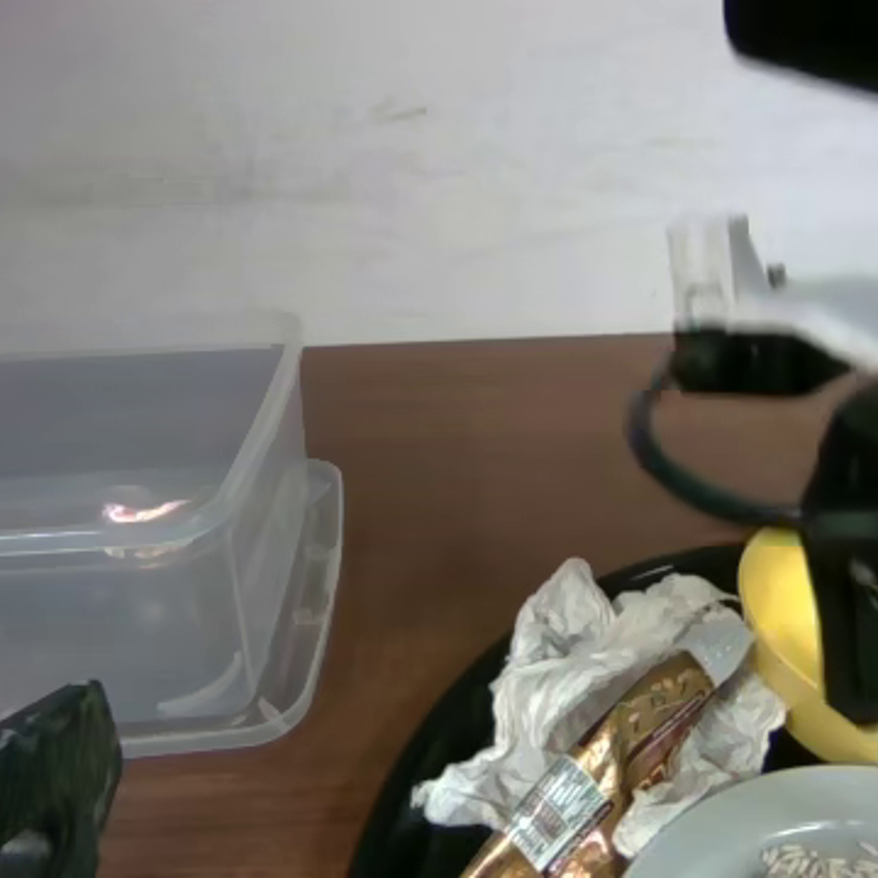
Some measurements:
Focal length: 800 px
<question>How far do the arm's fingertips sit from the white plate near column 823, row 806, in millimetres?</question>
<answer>About 201 mm from the white plate near column 823, row 806.</answer>
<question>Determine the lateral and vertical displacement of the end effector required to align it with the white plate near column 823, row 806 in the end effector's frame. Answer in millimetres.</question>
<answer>It's 101 mm right and 140 mm down.</answer>
